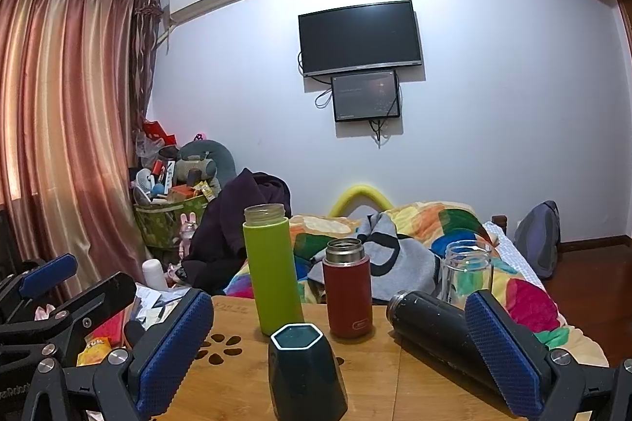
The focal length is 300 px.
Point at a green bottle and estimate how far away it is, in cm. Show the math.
Location: (266, 227)
Endpoints: (249, 272), (294, 265)
Apparent size = √((294 − 249)² + (272 − 265)²) = 46 px
Physical size ≈ 6.1 cm
Depth = focal length × physical size / apparent size = 300 × 6.1 / 46 = 39.8 cm
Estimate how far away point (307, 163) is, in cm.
194.3
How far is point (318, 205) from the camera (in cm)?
200.3
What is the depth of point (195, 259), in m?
1.12
